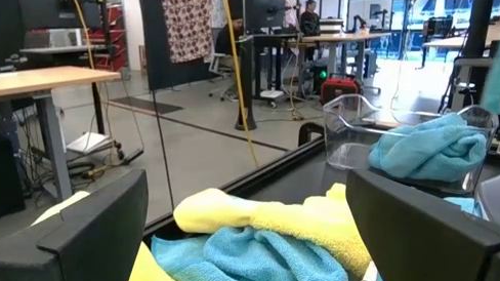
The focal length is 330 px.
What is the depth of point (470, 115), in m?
0.59
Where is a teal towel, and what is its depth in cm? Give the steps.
Location: (428, 144)
Opposite edges: (428, 121), (428, 181)
Size in the image = 181 − 121 = 60 px
True size ≈ 9.9 cm
Distance from the camera = focal length × true size ÷ size in the image = 330 × 9.9 ÷ 60 = 54.5 cm
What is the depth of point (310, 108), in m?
4.16
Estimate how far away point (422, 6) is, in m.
4.46
